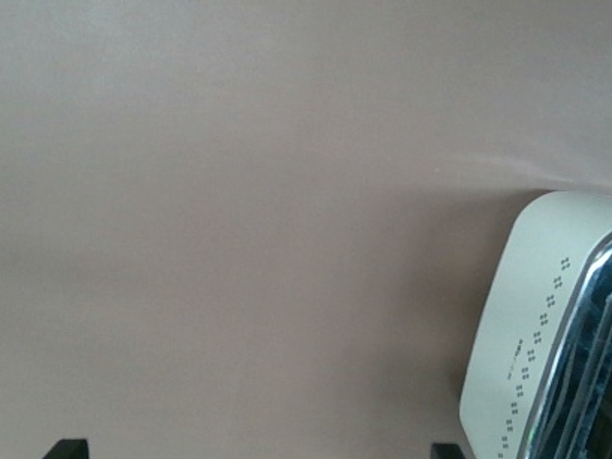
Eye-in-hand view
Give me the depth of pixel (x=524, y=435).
37.4 centimetres
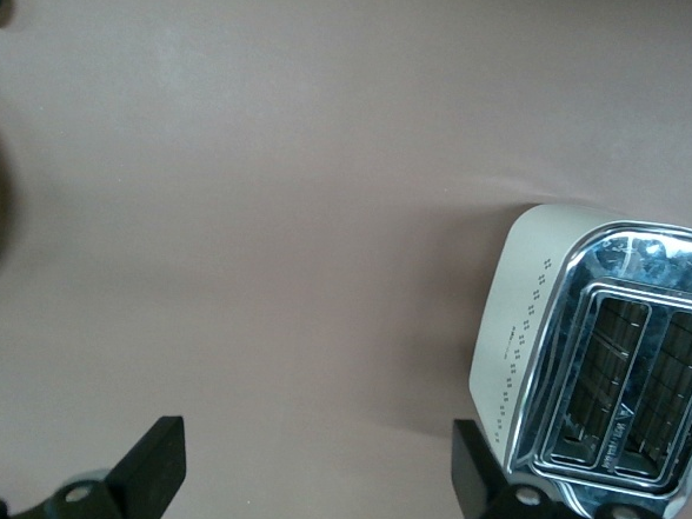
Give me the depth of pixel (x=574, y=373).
33.9 centimetres
